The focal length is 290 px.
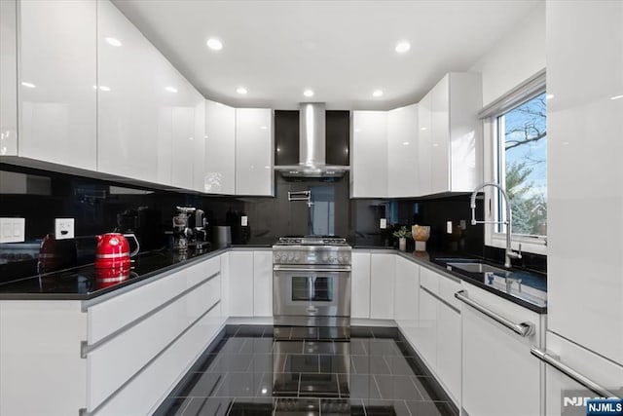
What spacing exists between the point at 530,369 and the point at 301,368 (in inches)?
63.7

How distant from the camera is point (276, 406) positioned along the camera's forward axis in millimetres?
1830

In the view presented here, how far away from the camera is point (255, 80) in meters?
2.80

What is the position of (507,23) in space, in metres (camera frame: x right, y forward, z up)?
(1.33, 1.95, 1.24)

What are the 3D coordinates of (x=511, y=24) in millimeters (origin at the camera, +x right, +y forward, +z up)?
(1360, 1963, 1245)

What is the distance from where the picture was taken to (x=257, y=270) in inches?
121

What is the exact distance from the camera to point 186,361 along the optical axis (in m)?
2.08

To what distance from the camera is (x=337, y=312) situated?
302cm

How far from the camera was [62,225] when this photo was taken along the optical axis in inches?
66.0

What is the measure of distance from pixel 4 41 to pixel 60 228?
3.16 ft

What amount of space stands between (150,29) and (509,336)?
2.81 m

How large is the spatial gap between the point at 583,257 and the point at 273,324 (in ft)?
9.17

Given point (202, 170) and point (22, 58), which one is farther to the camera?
point (202, 170)

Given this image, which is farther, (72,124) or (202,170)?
(202,170)

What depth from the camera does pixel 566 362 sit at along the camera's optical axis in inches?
35.5

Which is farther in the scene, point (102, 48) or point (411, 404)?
point (411, 404)

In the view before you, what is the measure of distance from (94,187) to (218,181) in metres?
1.36

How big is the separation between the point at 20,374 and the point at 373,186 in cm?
302

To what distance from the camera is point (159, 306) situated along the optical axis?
1.70 metres

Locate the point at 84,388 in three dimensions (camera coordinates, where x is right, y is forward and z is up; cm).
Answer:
(-92, 117, -73)

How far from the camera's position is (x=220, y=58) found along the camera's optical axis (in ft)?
7.95

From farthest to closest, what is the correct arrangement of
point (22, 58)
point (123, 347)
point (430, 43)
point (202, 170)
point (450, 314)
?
1. point (202, 170)
2. point (430, 43)
3. point (450, 314)
4. point (123, 347)
5. point (22, 58)

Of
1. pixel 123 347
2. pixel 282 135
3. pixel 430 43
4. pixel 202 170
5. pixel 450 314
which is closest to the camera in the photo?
pixel 123 347
